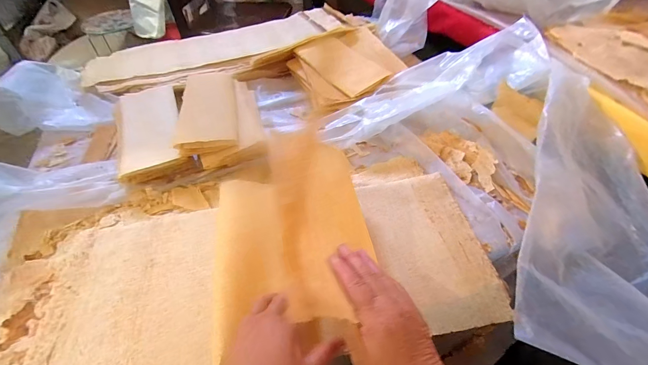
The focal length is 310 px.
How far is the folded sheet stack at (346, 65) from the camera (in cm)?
78.1
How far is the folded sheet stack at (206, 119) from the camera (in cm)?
66.8
